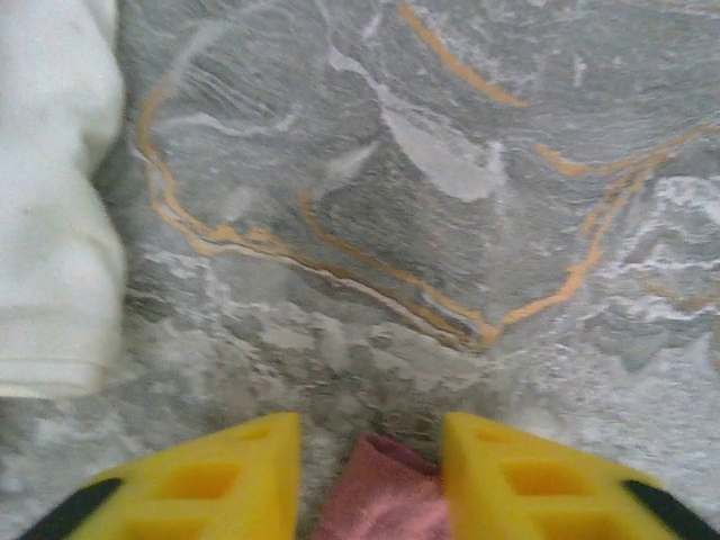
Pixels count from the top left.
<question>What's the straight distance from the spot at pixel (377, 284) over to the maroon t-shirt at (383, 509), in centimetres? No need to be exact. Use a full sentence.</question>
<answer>From the spot at pixel (377, 284) to the maroon t-shirt at (383, 509) it is 5 cm.</answer>
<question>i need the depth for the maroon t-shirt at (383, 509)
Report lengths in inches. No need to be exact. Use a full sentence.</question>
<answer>Relative to the camera, the maroon t-shirt at (383, 509) sits at a depth of 4 in.</answer>
